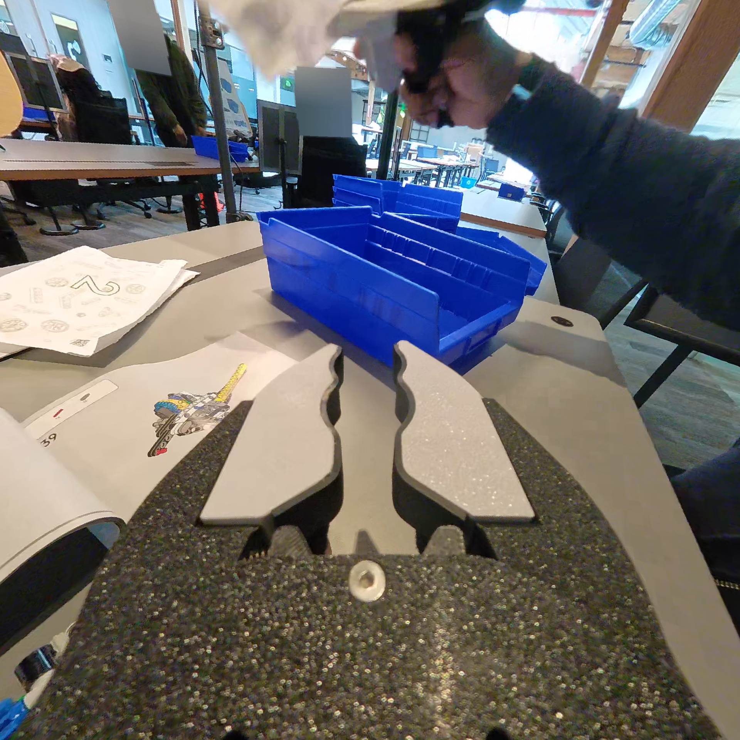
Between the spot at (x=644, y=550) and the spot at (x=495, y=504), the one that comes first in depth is the spot at (x=495, y=504).
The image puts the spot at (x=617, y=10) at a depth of 3.960m.
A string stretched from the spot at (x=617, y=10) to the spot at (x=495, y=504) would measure 6.805m.
